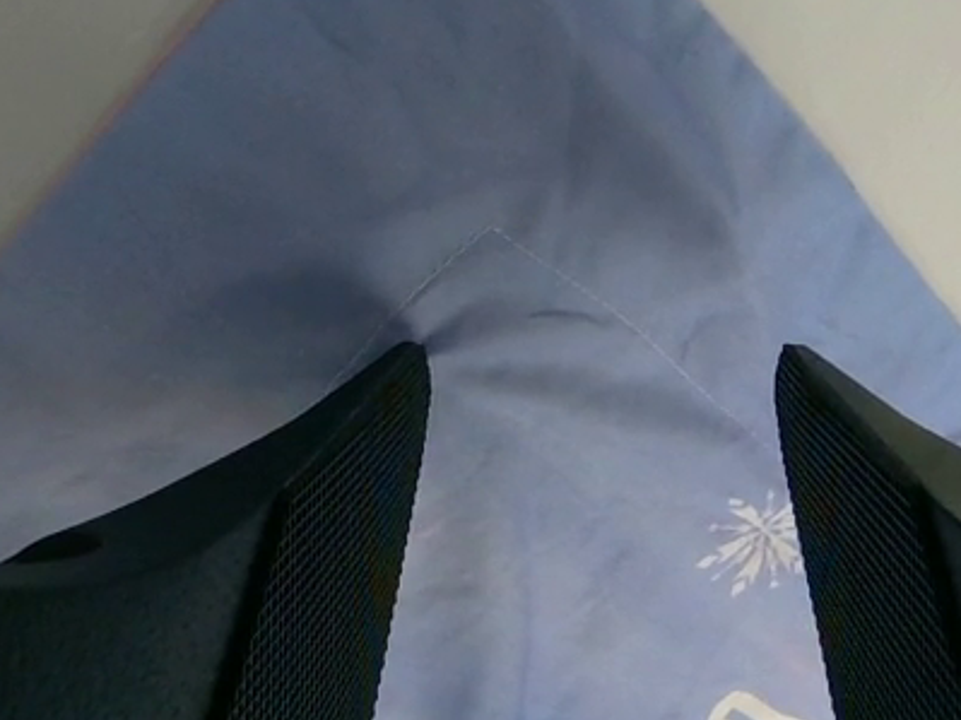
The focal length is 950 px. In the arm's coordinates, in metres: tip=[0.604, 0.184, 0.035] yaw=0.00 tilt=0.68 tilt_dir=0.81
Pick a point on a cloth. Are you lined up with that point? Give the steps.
Cloth: at (456, 126)
Where the gripper would land if lowered straight down: (551, 310)
Gap right in the picture ≈ -0.015 m
Gap up in the picture ≈ 0.034 m
Picture right, in the arm's axes = (cos(yaw), sin(yaw)) = (cos(0.00), sin(0.00)) = (1.000, 0.000)
Picture up, in the arm's axes = (-sin(yaw), cos(yaw)) = (0.000, 1.000)
Move = gap right * picture right + gap up * picture up = -0.015 * (1.000, 0.000) + 0.034 * (0.000, 1.000) = (-0.015, 0.034) m
New position = tip + move = (0.604, 0.184) + (-0.015, 0.034) = (0.589, 0.218) m
Length of the move = sqrt((-0.015)^2 + 0.034^2) = 0.037 m
Lined up (within 0.02 m)? 0.037 >= 0.02, so no
